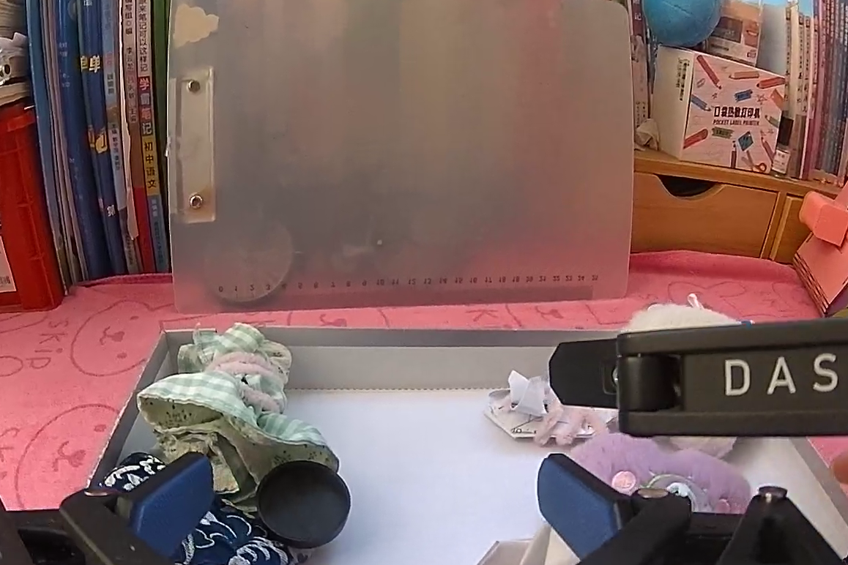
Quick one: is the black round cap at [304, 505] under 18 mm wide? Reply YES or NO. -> NO
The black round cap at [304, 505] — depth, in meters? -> 0.18 m.
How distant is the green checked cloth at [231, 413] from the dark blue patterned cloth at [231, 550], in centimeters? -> roughly 4 cm
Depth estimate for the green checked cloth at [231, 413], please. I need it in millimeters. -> Roughly 172 mm.
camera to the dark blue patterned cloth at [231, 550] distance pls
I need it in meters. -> Around 0.16 m.
